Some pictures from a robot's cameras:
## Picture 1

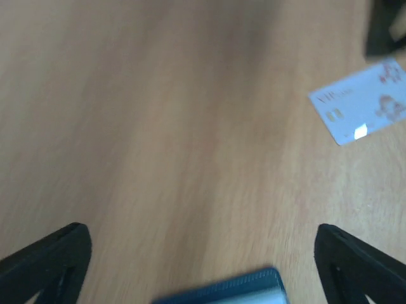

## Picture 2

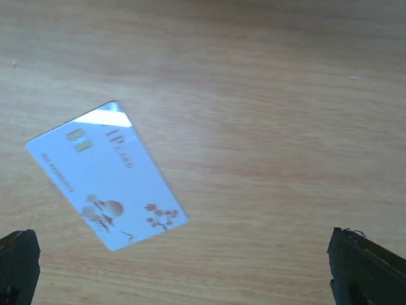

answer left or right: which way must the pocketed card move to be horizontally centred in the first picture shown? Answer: left
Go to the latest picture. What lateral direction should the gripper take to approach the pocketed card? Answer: left
